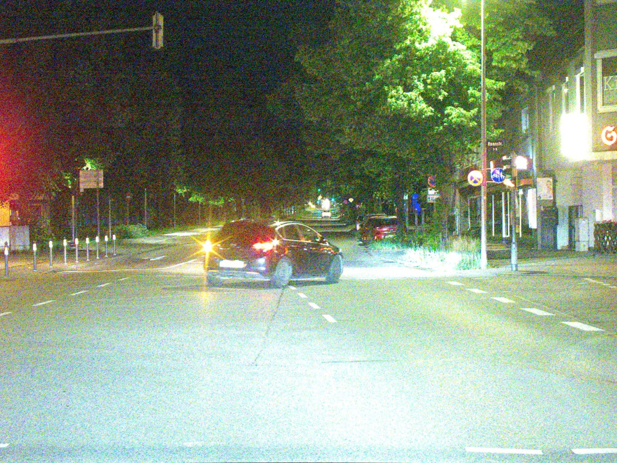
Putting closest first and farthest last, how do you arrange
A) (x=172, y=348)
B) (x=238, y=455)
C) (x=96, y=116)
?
(x=238, y=455)
(x=172, y=348)
(x=96, y=116)

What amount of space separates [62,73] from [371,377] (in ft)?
155

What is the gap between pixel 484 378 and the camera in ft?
40.7

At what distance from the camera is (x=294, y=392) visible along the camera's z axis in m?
11.3

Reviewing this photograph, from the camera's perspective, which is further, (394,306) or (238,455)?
(394,306)

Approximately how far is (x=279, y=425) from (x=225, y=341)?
6.57 m

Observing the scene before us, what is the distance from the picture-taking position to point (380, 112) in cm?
4047

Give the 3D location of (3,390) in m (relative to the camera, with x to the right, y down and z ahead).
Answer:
(-2.60, 1.35, 11.25)

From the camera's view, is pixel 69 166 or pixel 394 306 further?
pixel 69 166

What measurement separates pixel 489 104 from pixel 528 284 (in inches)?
450

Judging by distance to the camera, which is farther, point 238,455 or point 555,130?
point 555,130

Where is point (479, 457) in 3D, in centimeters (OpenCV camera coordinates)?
(108, 142, 840)

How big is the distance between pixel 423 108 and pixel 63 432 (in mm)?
30306

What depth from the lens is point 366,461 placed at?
814 centimetres

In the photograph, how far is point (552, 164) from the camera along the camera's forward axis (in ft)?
169

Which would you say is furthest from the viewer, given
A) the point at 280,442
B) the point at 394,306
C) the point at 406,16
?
the point at 406,16

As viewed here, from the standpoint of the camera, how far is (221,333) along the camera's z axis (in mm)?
16886

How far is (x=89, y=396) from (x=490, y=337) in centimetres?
713

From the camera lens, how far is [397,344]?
1563 centimetres

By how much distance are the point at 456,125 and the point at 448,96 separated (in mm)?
1289

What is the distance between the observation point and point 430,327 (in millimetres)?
18190

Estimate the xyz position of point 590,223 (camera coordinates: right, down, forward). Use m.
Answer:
(10.26, -0.28, 48.33)

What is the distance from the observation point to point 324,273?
29.1 metres
